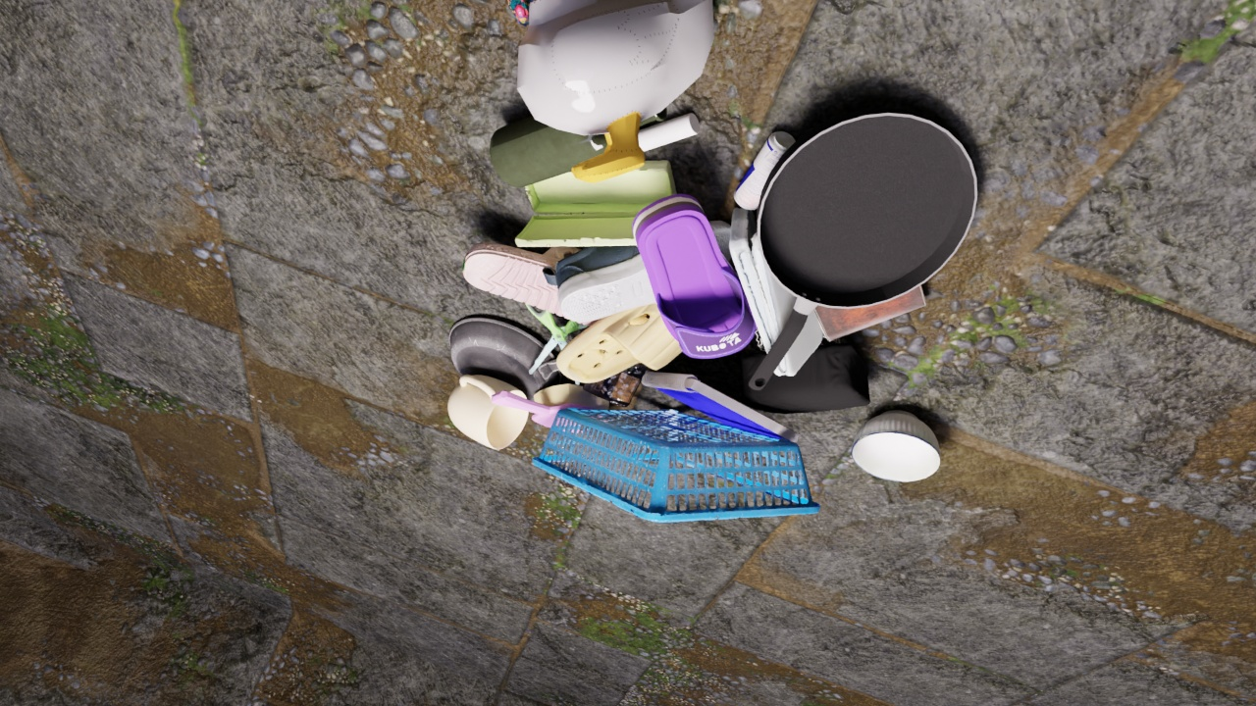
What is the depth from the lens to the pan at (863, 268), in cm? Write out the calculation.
Edges: (944, 128), (751, 388)
True size parallel to the image plane: about 35.0 cm
Apparent size = sqrt((944 - 751)^2 + (388 - 128)^2) = 324 px
Focal length: about 900 px
Distance = focal length * true size / apparent size = 900 * 35.0 / 324 = 97.2 cm
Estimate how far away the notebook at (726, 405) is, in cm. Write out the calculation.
Edges: (646, 371), (794, 441)
True size parallel to the image plane: about 22.7 cm
Apparent size = sqrt((794 - 646)^2 + (441 - 371)^2) = 164 px
Distance = focal length * true size / apparent size = 900 * 22.7 / 164 = 124.6 cm
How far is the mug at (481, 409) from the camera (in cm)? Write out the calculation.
Edges: (451, 392), (523, 428)
True size parallel to the image plane: about 12.2 cm
Apparent size = sqrt((523 - 451)^2 + (428 - 392)^2) = 80 px
Distance = focal length * true size / apparent size = 900 * 12.2 / 80 = 137.2 cm
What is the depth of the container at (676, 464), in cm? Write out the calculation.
Edges: (533, 463), (804, 470)
True size parallel to the image plane: about 36.8 cm
Apparent size = sqrt((804 - 533)^2 + (470 - 463)^2) = 271 px
Distance = focal length * true size / apparent size = 900 * 36.8 / 271 = 122.2 cm
